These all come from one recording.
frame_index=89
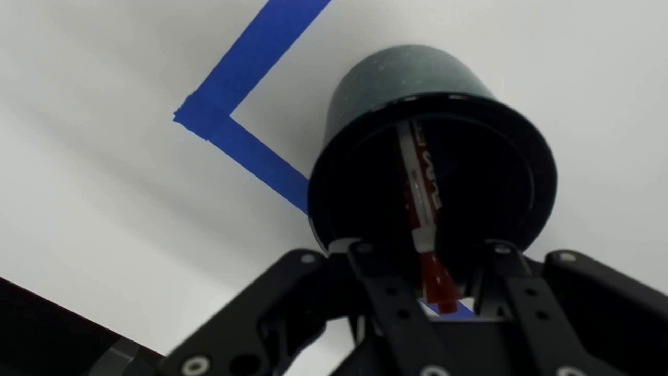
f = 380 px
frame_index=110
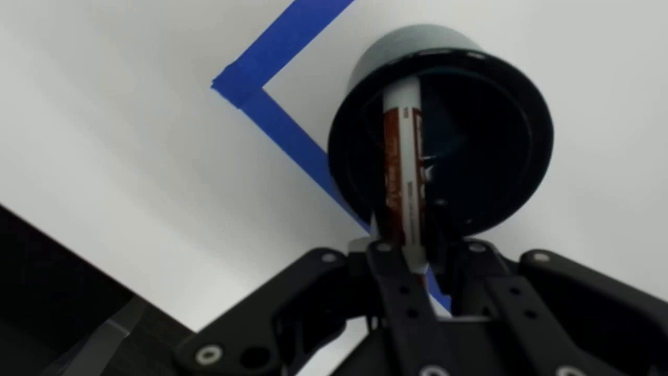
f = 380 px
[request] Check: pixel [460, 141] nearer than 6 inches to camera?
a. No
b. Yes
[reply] a
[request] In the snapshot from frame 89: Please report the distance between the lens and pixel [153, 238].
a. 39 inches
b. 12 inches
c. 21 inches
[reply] b
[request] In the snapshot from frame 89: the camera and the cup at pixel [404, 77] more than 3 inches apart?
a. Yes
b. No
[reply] a
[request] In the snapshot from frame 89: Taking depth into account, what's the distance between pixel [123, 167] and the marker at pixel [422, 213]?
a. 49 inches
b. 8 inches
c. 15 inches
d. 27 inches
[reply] b
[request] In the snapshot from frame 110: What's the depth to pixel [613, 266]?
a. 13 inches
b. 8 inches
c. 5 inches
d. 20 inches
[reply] a
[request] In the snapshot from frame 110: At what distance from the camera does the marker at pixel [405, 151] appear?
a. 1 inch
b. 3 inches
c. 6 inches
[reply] c
